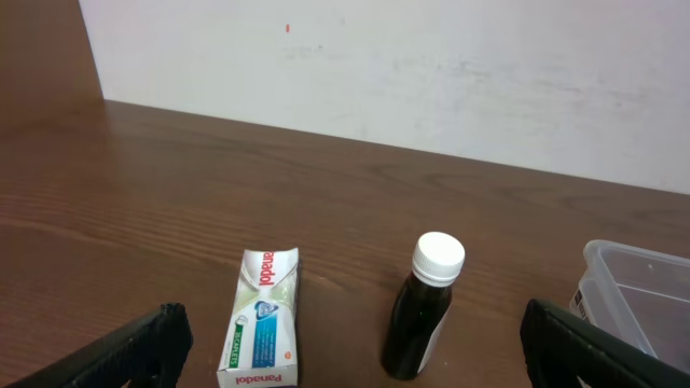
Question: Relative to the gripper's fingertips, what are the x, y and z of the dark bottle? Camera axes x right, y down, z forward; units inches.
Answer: [1.9, 1.3, 4.9]

